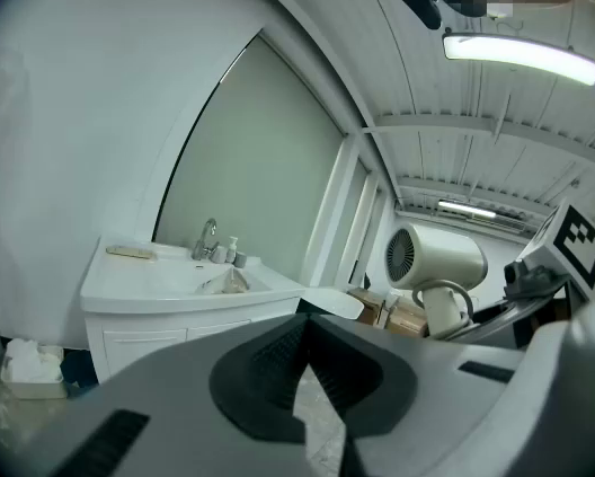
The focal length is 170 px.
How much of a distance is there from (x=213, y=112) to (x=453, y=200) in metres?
4.517

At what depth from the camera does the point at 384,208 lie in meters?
3.482

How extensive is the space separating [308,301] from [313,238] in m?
1.023

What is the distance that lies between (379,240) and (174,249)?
3792mm

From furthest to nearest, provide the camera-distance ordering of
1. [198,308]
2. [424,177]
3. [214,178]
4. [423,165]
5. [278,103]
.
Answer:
[424,177], [423,165], [278,103], [214,178], [198,308]

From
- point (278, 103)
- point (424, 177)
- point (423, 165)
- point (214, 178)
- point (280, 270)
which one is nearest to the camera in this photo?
point (214, 178)

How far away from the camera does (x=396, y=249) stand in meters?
0.182

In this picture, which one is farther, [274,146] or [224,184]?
[274,146]

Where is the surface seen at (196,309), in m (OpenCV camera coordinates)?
(-0.348, 0.246, 0.519)

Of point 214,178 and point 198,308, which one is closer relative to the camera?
point 198,308

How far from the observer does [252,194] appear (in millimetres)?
1318

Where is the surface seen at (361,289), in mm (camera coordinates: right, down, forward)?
(1099, 889, 2777)

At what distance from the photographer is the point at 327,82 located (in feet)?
4.394

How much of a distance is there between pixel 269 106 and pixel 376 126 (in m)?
1.485

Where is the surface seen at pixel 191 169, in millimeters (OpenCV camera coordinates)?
(-669, -426, 923)

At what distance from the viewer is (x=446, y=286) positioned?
0.432 ft

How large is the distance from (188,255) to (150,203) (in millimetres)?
348

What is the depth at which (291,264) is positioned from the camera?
6.254 feet

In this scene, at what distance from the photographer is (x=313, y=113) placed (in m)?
1.578

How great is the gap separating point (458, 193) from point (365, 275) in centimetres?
256.4

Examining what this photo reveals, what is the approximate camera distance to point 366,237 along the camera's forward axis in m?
3.488

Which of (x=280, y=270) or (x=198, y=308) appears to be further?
(x=280, y=270)

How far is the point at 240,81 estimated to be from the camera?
3.094ft
